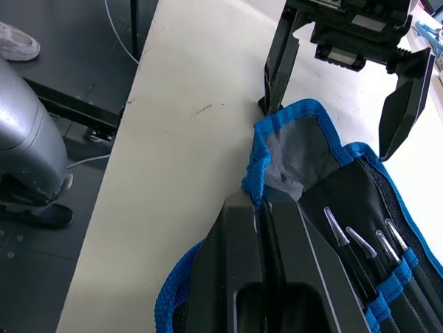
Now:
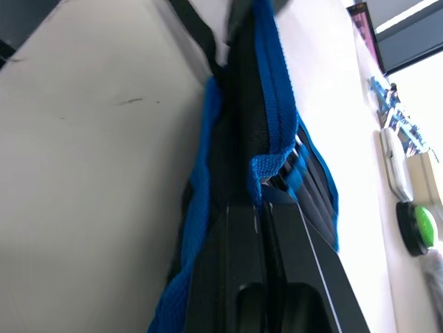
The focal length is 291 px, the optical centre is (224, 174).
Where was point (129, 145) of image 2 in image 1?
[212, 140]
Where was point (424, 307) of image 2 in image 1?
out of view
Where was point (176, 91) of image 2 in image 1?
[233, 92]
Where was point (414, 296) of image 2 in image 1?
out of view
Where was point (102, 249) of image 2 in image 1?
[215, 214]
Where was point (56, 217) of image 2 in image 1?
[181, 197]
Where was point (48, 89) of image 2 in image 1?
[152, 115]
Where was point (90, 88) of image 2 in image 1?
[176, 106]
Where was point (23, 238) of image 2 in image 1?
[167, 213]
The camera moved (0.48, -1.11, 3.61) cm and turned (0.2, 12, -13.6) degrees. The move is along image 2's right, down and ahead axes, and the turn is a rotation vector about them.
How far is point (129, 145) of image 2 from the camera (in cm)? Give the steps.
Same point in image 1: (212, 140)
Lens distortion: small
Corrected for the turn = (212, 140) rotated by (-0.2, -12, 13.6) degrees = (159, 131)
Parallax in x = 159 - 129 = 30 px
Pixels from centre = 159 - 224 = -65 px
Depth = (focal length × move right - pixels from centre × move ahead) / parallax = (291 × 0.48 - (-65) × 3.61) / 30 = (139.68 - (-234.65)) / 30 = 374.33 / 30 = 12.5 cm
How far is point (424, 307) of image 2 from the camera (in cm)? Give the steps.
Same point in image 1: out of view, so can't triangulate
Depth ≈ 37.7 cm
